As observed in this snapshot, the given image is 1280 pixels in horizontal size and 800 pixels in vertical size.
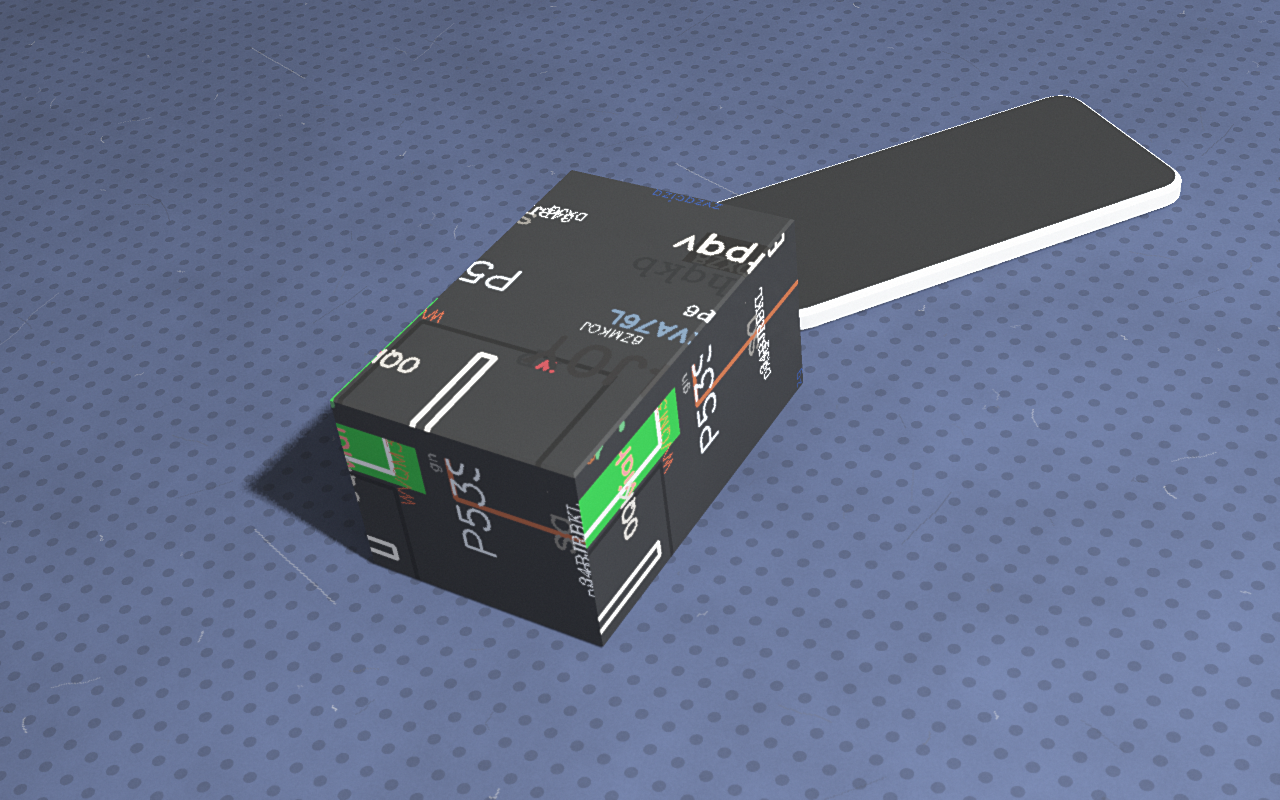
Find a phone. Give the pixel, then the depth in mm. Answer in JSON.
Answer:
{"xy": [959, 203], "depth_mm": 580}

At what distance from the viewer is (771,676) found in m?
0.44

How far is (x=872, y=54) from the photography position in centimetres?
68.3

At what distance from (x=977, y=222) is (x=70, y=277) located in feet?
1.05

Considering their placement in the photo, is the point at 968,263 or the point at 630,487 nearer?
the point at 630,487

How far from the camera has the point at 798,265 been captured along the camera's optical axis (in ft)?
1.84

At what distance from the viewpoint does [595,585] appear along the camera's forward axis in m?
0.44

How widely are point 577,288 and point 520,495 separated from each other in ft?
0.23

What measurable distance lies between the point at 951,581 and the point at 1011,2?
334mm

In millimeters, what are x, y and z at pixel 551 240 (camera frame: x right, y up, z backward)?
(-25, 46, -492)

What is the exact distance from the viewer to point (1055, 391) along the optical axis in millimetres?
512

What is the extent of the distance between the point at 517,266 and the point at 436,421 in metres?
0.07

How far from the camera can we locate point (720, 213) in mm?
494

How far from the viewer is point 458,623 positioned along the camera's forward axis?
0.46 m

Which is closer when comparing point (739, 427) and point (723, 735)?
point (723, 735)

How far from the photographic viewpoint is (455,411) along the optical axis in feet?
1.43

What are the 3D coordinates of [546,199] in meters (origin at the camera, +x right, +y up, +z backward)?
(-0.028, 0.060, -0.510)

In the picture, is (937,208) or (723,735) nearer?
(723,735)
